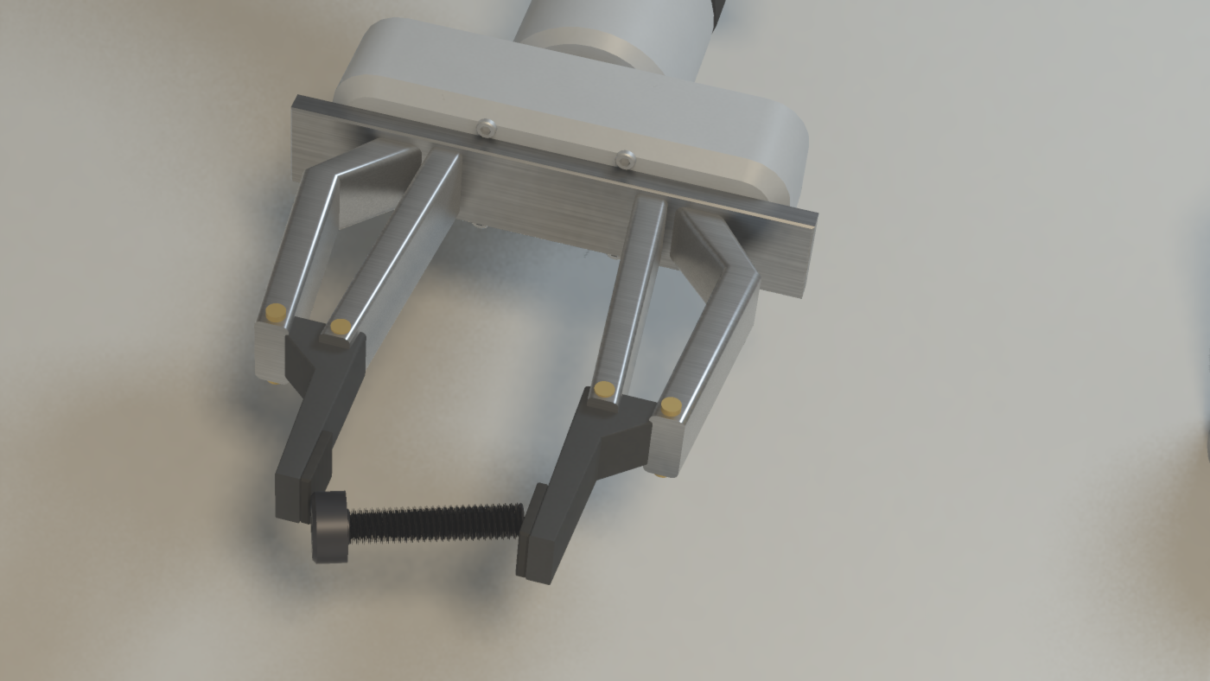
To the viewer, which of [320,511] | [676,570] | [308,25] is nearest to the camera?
[320,511]

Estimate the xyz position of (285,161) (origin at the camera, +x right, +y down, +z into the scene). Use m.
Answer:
(-0.091, -0.051, 0.791)

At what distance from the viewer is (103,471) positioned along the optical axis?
0.69m

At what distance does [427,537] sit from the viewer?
58.3 centimetres

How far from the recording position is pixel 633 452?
604 millimetres

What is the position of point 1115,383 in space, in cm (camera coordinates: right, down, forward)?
(14.3, 1.2, 77.3)

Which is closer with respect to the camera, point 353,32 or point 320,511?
point 320,511

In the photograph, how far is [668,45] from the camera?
67.9 centimetres

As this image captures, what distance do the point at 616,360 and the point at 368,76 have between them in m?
0.10

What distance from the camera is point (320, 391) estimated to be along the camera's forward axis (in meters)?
0.60

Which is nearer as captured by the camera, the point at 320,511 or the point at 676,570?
the point at 320,511

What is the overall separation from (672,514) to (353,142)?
0.13 m

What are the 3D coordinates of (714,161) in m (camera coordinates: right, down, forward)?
(0.026, -0.042, 0.646)

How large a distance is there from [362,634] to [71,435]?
0.10 meters

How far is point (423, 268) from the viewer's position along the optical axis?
0.65m

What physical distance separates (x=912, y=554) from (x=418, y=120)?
17.3 centimetres

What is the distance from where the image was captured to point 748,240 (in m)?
0.65

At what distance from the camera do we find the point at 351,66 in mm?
664

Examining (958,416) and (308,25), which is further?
(308,25)

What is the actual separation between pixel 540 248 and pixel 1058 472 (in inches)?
6.19

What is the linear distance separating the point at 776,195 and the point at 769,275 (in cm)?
2.0

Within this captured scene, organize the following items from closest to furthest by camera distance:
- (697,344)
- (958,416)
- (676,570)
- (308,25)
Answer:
1. (697,344)
2. (676,570)
3. (958,416)
4. (308,25)

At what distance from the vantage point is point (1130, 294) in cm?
80.2
